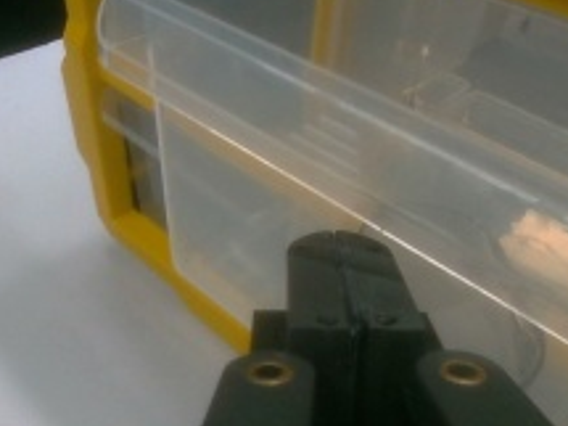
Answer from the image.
**Does the gap between the lens and point [162, 239] exceed 50 centimetres? True or false?**
False.

**Okay, point [38, 17] versus point [204, 384]: which one's closer to the camera?**
Point [204, 384], by the look of it.

**Estimate the distance from the camera to point [1, 363].**
Its depth is about 27.2 centimetres.

**Find the depth of point [80, 130].**
Somewhere near 29.0 centimetres.

**How distant is point [146, 160] from point [151, 255]?**
They're about 5.0 centimetres apart.

**Say the depth of point [151, 255].**
About 30.3 centimetres from the camera.

**Give the depth of point [146, 160] relative to the camera.**
Roughly 29.3 centimetres from the viewpoint.

**Can you measure point [80, 130] to point [1, 363]?**
Best guess: 12.0 centimetres.

